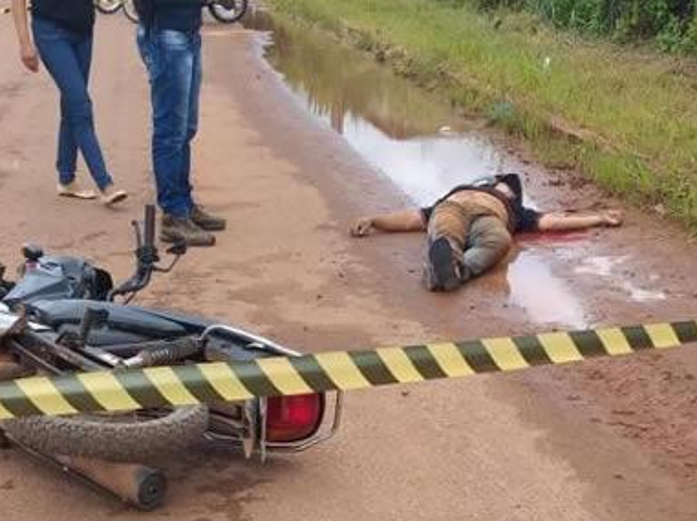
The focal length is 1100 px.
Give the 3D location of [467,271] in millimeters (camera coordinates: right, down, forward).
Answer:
(562, 51, 5181)

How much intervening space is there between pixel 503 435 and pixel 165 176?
2.77 metres

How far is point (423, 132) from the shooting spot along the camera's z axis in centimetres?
875

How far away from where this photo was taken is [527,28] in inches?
494

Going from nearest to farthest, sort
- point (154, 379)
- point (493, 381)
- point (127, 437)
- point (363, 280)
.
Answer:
point (154, 379) → point (127, 437) → point (493, 381) → point (363, 280)

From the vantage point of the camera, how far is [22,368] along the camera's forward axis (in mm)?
3458

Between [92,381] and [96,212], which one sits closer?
[92,381]

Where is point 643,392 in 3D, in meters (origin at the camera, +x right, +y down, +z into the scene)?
(1.09, 0.49, 4.08)

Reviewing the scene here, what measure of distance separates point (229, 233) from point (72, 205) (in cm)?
114

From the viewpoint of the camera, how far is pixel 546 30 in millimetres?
12342

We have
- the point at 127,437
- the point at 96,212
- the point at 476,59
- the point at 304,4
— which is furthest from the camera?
the point at 304,4

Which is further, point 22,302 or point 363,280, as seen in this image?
point 363,280

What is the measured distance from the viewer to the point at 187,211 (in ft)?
19.6

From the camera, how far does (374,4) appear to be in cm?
1630

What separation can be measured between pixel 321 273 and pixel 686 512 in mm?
2493

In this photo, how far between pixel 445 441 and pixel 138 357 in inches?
42.2

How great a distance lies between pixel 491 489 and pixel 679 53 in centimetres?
801

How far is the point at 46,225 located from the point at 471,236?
2.43 m

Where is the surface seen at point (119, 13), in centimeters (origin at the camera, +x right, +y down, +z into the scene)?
(-404, -437, 1928)

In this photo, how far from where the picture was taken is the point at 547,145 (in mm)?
7808

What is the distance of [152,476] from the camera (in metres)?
3.27

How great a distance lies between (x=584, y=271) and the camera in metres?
5.35

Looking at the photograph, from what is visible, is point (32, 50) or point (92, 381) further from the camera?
point (32, 50)
